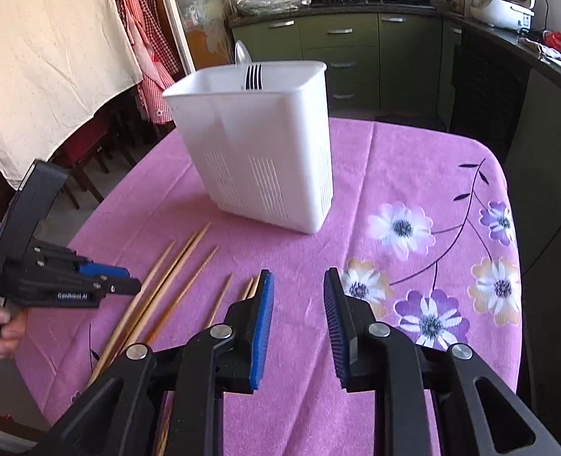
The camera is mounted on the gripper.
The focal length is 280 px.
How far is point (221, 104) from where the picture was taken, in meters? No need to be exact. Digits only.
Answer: 0.19
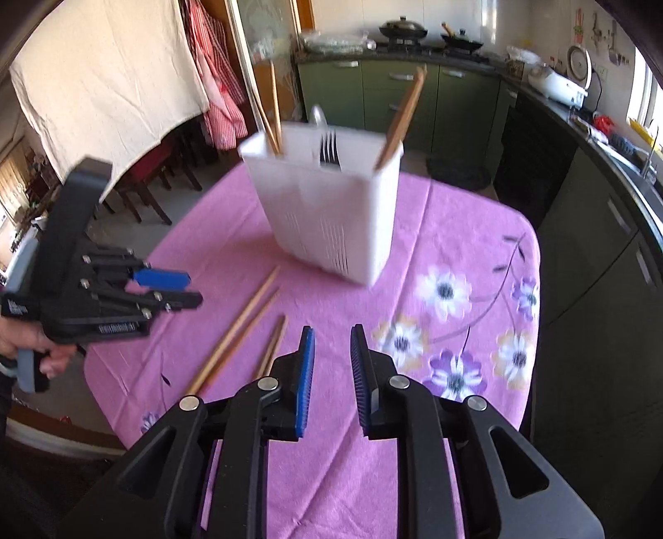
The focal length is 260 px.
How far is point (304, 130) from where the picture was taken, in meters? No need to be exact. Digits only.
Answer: 0.22
